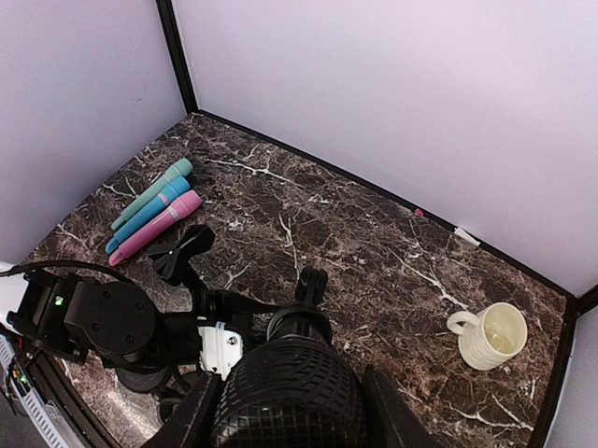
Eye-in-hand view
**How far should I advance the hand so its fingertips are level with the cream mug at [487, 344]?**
about 0.219m

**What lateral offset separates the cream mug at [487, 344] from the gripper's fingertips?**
right by 0.295m

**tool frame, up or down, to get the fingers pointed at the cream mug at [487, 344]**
down

